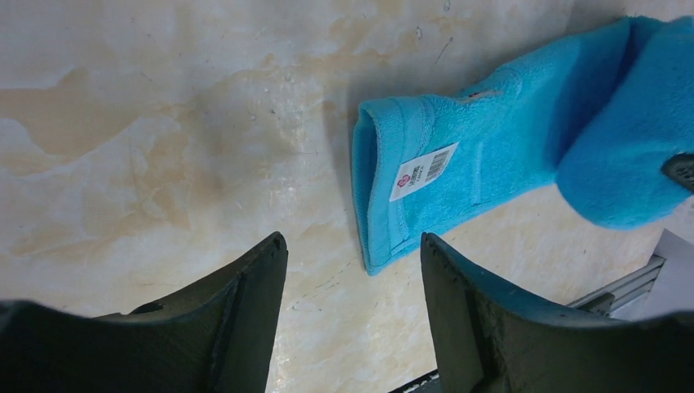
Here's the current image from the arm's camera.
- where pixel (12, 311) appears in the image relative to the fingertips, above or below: below
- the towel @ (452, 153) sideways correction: 61 mm right
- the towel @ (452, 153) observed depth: 217 mm
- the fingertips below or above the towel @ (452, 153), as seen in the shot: below
